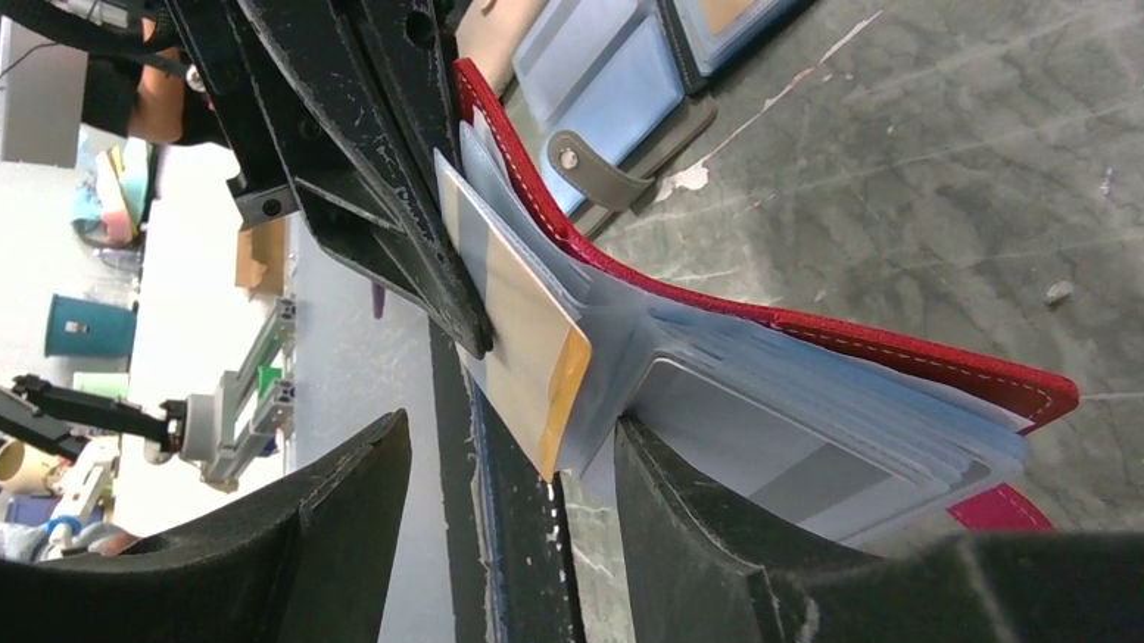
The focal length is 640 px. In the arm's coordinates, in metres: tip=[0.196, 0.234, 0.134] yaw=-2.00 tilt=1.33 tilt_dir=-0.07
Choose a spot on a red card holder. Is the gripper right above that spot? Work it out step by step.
Red card holder: pixel (1022, 389)
Where the gripper would land: (547, 434)
Offset right in the picture ≈ 0.081 m
Offset up in the picture ≈ 0.003 m
Picture right, in the arm's axes = (cos(yaw), sin(yaw)) = (cos(-2.00), sin(-2.00)) = (-0.416, -0.909)
Picture up, in the arm's axes = (-sin(yaw), cos(yaw)) = (0.909, -0.416)
Move = offset right · picture right + offset up · picture up = 0.081 · (-0.416, -0.909) + 0.003 · (0.909, -0.416) = (-0.031, -0.075) m
Target = tip + move = (0.196, 0.234) + (-0.031, -0.075) = (0.165, 0.159) m
Length of the move = √((-0.031)² + (-0.075)²) = 0.081 m
Lined up (within 0.02 m)? 0.081 ≥ 0.02, so no
